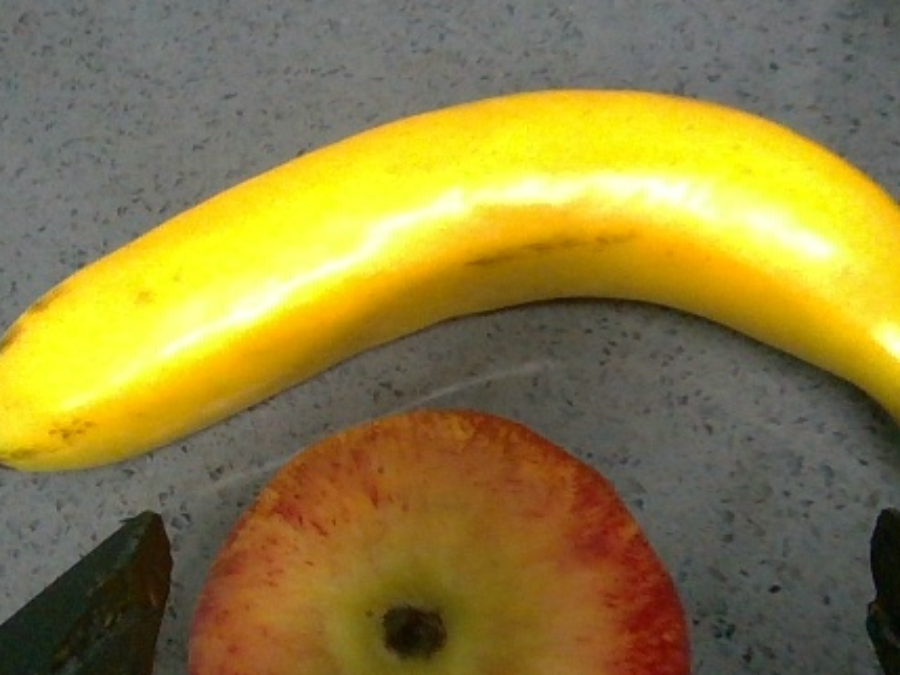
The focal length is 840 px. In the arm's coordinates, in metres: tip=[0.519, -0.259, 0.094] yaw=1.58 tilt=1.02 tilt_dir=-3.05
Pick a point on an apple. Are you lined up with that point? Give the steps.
Apple: pixel (437, 642)
Going straight down, the gripper lands at: (503, 526)
Gap right in the picture ≈ -0.008 m
Gap up in the picture ≈ -0.014 m
Picture right, in the arm's axes = (cos(yaw), sin(yaw)) = (cos(1.58), sin(1.58)) = (-0.009, 1.000)
Picture up, in the arm's axes = (-sin(yaw), cos(yaw)) = (-1.000, -0.009)
Move = gap right · picture right + gap up · picture up = -0.008 · (-0.009, 1.000) + (-0.014) · (-1.000, -0.009) = (0.014, -0.008) m
Goal = tip + move = (0.519, -0.259) + (0.014, -0.008) = (0.533, -0.267) m
Length of the move = √(0.014² + (-0.008)²) = 0.016 m
Lined up (within 0.02 m)? 0.016 < 0.02, so yes
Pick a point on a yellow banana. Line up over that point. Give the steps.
Yellow banana: pixel (693, 206)
Going straight down, the gripper lands at: (503, 526)
Gap right in the picture ≈ 0.034 m
Gap up in the picture ≈ 0.062 m
Picture right, in the arm's axes = (cos(yaw), sin(yaw)) = (cos(1.58), sin(1.58)) = (-0.009, 1.000)
Picture up, in the arm's axes = (-sin(yaw), cos(yaw)) = (-1.000, -0.009)
Move = gap right · picture right + gap up · picture up = 0.034 · (-0.009, 1.000) + 0.062 · (-1.000, -0.009) = (-0.062, 0.033) m
Goal = tip + move = (0.519, -0.259) + (-0.062, 0.033) = (0.457, -0.226) m
Length of the move = √((-0.062)² + 0.033²) = 0.070 m
Lined up already (within 0.02 m)? 0.070 ≥ 0.02, so no
